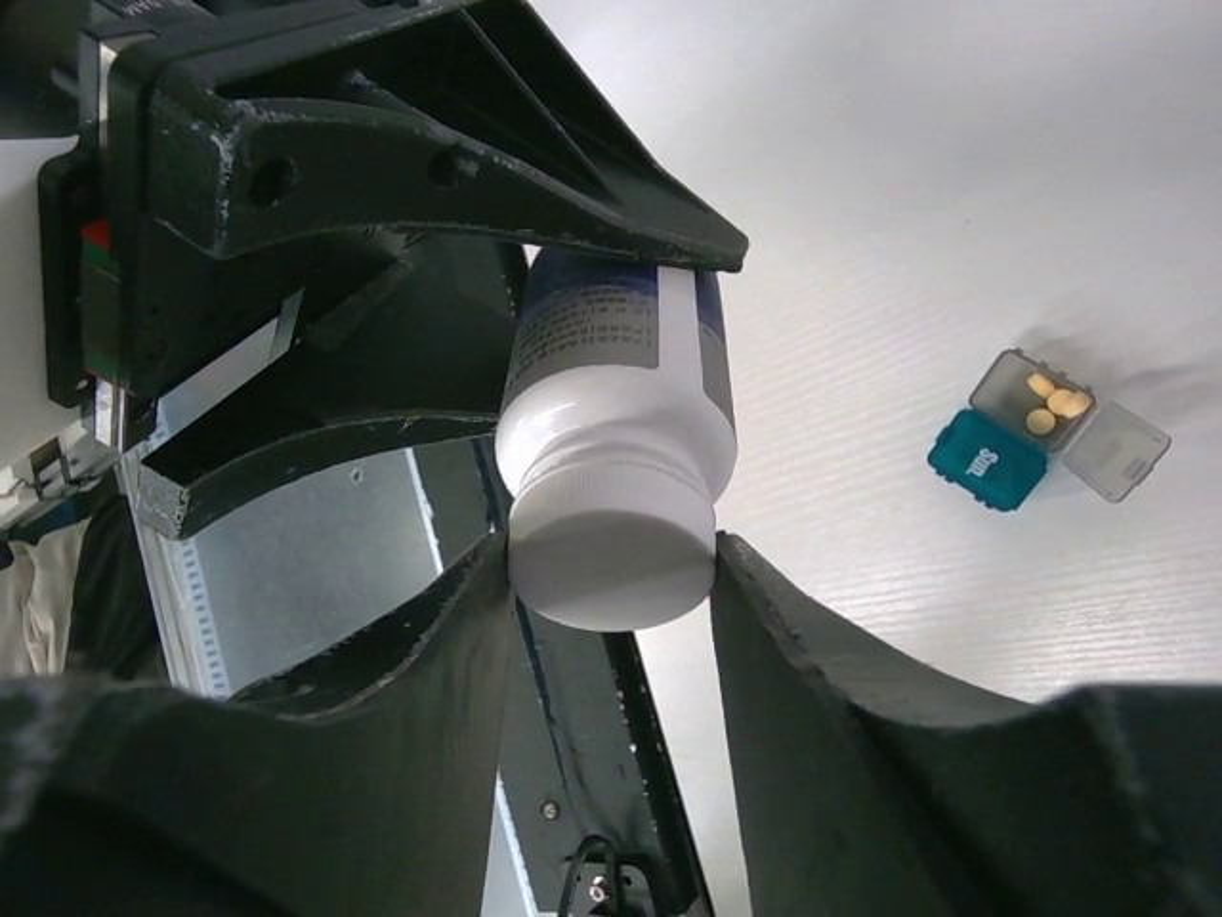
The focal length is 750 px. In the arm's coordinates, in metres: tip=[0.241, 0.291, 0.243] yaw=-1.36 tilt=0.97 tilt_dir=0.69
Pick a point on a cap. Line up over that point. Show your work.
Cap: pixel (613, 543)
Going straight down, the gripper lands at: (613, 547)
Error right in the image ≈ 0.010 m
Error up in the image ≈ 0.004 m
Image right, in the arm's axes = (cos(yaw), sin(yaw)) = (cos(-1.36), sin(-1.36)) = (0.209, -0.978)
Image up, in the arm's axes = (-sin(yaw), cos(yaw)) = (0.978, 0.209)
Move = error right × image right + error up × image up = 0.010 × (0.209, -0.978) + 0.004 × (0.978, 0.209) = (0.006, -0.009) m
Target = tip + move = (0.241, 0.291) + (0.006, -0.009) = (0.247, 0.282) m
Length of the move = √(0.006² + (-0.009)²) = 0.011 m
Lined up to begin with (within 0.02 m)? 0.011 < 0.02, so yes
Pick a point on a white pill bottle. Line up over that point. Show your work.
White pill bottle: pixel (617, 444)
Going straight down, the gripper lands at: (613, 547)
Error right in the image ≈ 0.007 m
Error up in the image ≈ 0.021 m
Image right, in the arm's axes = (cos(yaw), sin(yaw)) = (cos(-1.36), sin(-1.36)) = (0.209, -0.978)
Image up, in the arm's axes = (-sin(yaw), cos(yaw)) = (0.978, 0.209)
Move = error right × image right + error up × image up = 0.007 × (0.209, -0.978) + 0.021 × (0.978, 0.209) = (0.022, -0.002) m
Target = tip + move = (0.241, 0.291) + (0.022, -0.002) = (0.263, 0.289) m
Length of the move = √(0.022² + (-0.002)²) = 0.022 m
Lined up to begin with (within 0.02 m)? 0.022 ≥ 0.02, so no
